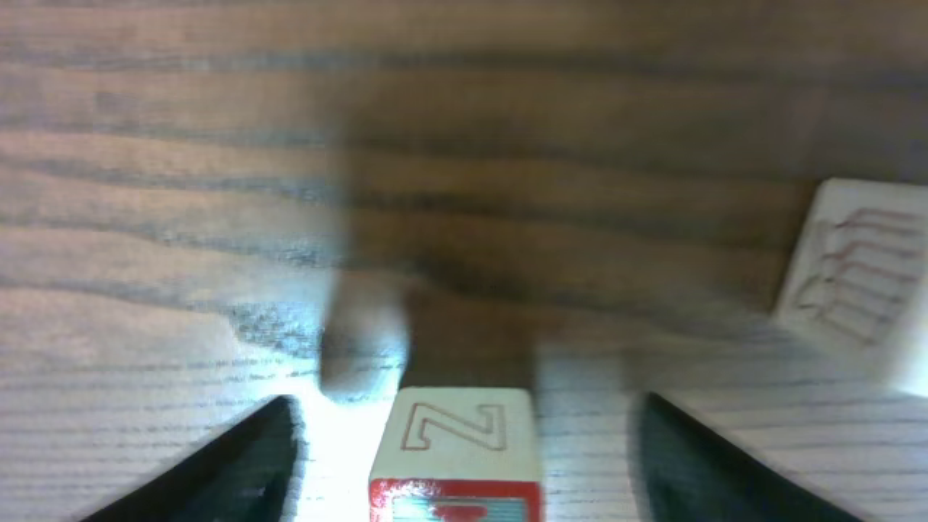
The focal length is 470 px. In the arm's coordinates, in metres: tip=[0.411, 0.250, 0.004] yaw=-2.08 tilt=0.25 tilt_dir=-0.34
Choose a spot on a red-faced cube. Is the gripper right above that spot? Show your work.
Red-faced cube: at (456, 473)
Spot straight below the gripper: (458, 431)
Offset right in the picture: about 0.000 m
Offset up in the picture: about 0.001 m
Picture right, in the arm's axes = (cos(yaw), sin(yaw)) = (cos(-2.08), sin(-2.08)) = (-0.487, -0.873)
Picture up, in the arm's axes = (-sin(yaw), cos(yaw)) = (0.873, -0.487)
Move = offset right * picture right + offset up * picture up = 0.000 * (-0.487, -0.873) + 0.001 * (0.873, -0.487) = (0.001, 0.000) m
Target = tip + move = (0.411, 0.250) + (0.001, 0.000) = (0.412, 0.250) m
Distance to move = sqrt(0.001^2 + 0.000^2) = 0.001 m
Lined up (within 0.02 m)? 0.001 < 0.02, so yes
